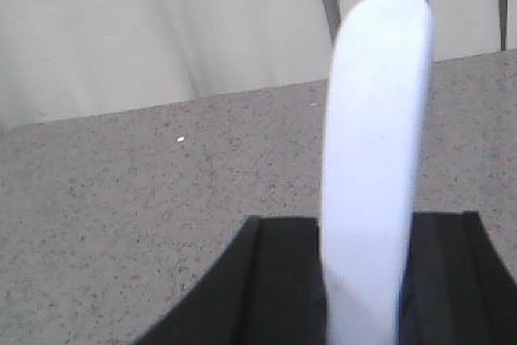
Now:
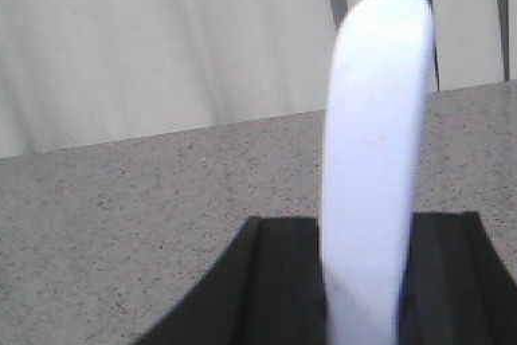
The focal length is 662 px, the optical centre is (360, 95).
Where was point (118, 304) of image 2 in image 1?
[94, 305]
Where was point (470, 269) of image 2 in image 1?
on the gripper
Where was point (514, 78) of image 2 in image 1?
[512, 47]
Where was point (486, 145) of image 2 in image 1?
[482, 125]
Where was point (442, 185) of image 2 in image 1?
[436, 171]
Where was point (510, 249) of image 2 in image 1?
[510, 244]
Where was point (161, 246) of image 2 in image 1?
[138, 239]
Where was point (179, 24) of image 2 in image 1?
out of view
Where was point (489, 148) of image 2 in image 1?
[485, 128]
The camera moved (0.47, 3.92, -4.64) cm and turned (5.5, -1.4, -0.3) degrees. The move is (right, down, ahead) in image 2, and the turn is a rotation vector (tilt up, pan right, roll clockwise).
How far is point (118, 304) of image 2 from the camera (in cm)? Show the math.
Match in image 1: (94, 305)
Lens distortion: small
With the camera's turn undone = (94, 305) rotated by (-5.5, 1.4, 0.3) degrees = (102, 374)
Shift in y = 374 - 304 = 70 px
Pixels from centre = 374 - 95 = 279 px
Depth = (focal length * move down - pixels from centre * move ahead) / shift = (662 * 3.92 - 279 * (-4.64)) / 70 = (2595.04 - (-1294.56)) / 70 = 3889.6 / 70 = 55.6 cm
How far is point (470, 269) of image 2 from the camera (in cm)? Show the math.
Match in image 1: it moves with the camera, so can't triangulate
Depth by eye ≈ 9.7 cm
